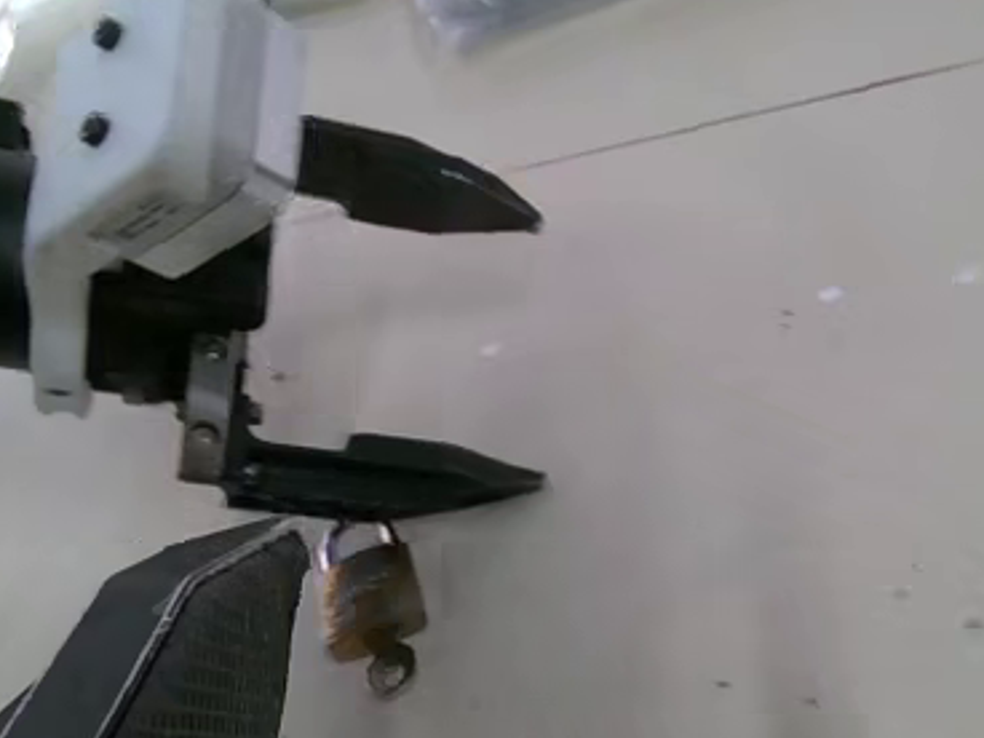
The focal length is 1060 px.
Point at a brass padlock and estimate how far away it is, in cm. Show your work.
Pixel: (375, 597)
Opposite edges: (320, 616), (424, 602)
Size in pixels = sqrt((424 - 320)^2 + (616 - 602)^2) = 105 px
Real size ≈ 2.4 cm
Distance = focal length * real size / size in pixels = 1060 * 2.4 / 105 = 24.2 cm
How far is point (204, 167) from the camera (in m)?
0.168
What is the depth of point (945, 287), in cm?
24.7
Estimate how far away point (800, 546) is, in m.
0.214
